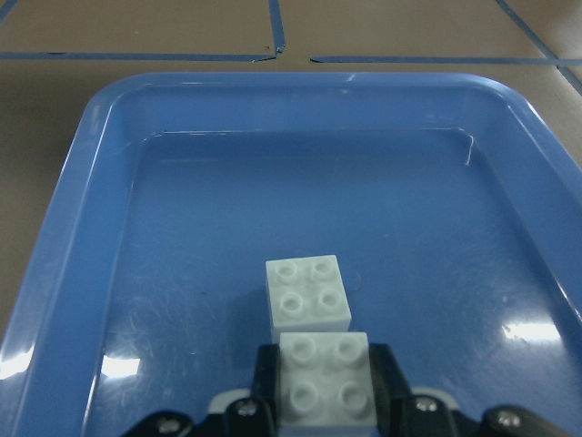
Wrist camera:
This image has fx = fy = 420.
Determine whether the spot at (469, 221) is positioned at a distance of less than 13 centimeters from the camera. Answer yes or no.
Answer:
no
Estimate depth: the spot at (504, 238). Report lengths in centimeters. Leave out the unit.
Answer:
22.9
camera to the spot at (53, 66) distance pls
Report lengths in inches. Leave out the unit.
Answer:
12.5
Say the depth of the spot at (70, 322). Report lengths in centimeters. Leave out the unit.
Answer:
16.8
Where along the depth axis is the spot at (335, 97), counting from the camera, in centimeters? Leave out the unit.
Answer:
27.0
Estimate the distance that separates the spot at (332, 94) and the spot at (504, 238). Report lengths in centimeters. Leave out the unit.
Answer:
13.3
